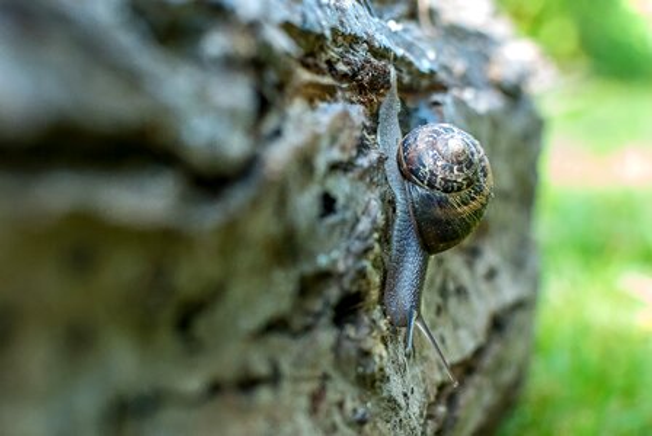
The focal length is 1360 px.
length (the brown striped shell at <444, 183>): 30 millimeters
